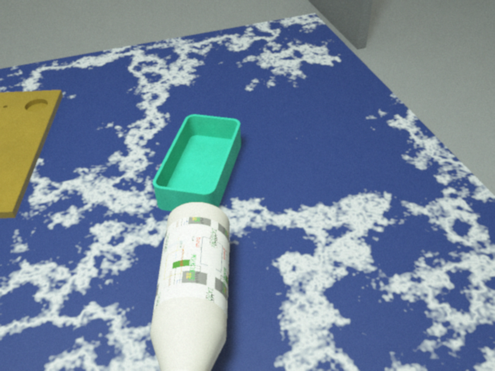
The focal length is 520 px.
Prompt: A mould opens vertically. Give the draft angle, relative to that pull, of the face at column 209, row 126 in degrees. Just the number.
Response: 0

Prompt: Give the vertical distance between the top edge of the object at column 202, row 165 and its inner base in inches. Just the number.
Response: 0.9

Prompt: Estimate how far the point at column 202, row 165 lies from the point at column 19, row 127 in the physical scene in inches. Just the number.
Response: 7.9

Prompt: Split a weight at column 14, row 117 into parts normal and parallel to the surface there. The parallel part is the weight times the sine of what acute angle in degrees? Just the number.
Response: 0

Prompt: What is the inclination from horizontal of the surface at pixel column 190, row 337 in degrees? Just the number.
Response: 25

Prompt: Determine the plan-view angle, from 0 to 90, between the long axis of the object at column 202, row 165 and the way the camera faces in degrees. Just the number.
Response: 14

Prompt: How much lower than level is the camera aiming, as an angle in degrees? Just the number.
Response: 43

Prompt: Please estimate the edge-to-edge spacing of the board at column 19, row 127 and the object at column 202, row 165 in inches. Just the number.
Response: 4.8

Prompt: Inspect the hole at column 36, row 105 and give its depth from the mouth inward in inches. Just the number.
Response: 0.2

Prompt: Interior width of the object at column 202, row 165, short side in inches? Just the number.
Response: 2.0

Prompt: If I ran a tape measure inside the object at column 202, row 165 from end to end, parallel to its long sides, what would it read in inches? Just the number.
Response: 4.1

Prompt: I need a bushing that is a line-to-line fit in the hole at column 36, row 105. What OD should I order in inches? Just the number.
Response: 1.0

